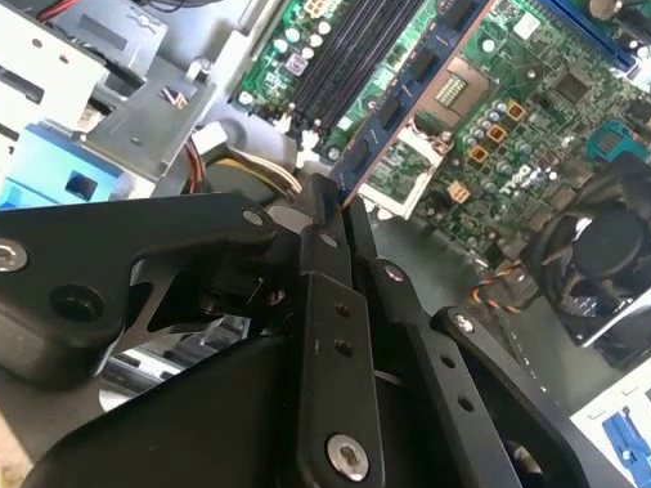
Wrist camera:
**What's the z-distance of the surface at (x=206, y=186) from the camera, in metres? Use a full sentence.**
Judging by eye, the surface at (x=206, y=186) is 0.379 m from the camera.

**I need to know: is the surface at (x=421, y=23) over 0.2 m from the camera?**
Yes.

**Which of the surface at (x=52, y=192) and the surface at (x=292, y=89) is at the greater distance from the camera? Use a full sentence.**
Of the surface at (x=52, y=192) and the surface at (x=292, y=89), the one with the larger depth is the surface at (x=292, y=89).

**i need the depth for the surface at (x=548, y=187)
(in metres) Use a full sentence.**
In camera coordinates, the surface at (x=548, y=187) has a depth of 0.377 m.

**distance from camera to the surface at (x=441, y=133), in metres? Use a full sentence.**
From the viewpoint of this photo, the surface at (x=441, y=133) is 0.350 m away.

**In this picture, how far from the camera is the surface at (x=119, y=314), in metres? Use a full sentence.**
The photo places the surface at (x=119, y=314) at a depth of 0.070 m.

